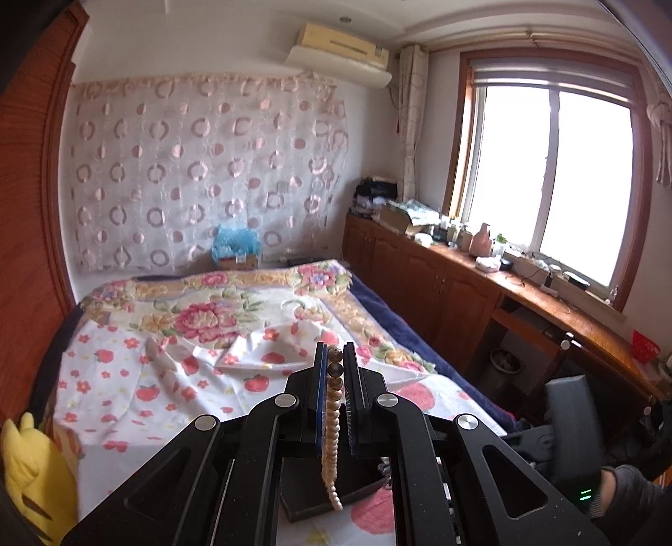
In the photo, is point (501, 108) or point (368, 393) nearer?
point (368, 393)

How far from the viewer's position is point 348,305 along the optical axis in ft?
4.058

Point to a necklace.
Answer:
(332,424)

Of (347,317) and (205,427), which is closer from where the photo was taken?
(205,427)

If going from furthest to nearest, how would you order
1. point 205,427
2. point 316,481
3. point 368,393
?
point 316,481 > point 368,393 > point 205,427

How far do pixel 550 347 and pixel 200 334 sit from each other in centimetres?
153.7

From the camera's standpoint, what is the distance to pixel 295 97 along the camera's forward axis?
1.576 metres

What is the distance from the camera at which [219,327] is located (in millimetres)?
939

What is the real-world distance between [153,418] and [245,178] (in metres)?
1.719

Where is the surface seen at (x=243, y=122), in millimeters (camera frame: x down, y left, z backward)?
(-1186, 663, -1512)

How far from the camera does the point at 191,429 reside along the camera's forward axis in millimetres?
61

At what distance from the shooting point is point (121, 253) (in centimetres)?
143.9

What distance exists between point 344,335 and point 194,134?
1.657m

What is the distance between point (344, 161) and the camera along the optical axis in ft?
6.592

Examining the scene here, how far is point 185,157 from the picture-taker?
56.14 inches

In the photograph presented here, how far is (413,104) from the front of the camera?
1.672m

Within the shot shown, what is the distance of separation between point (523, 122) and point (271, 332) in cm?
207.8

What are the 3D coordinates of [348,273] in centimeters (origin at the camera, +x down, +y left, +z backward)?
(-6.9, -7.3, -145.4)
